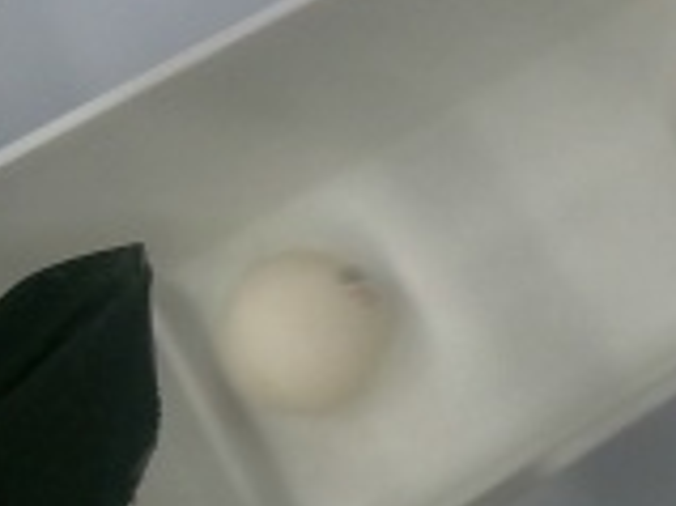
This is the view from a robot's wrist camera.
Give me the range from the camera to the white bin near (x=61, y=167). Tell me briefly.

The white bin near (x=61, y=167) lies at roughly 18 centimetres from the camera.

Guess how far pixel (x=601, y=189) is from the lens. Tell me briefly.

From the lens, pixel (x=601, y=189) is about 24 centimetres away.

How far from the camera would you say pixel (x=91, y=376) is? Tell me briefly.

Pixel (x=91, y=376) appears at a camera distance of 8 centimetres.

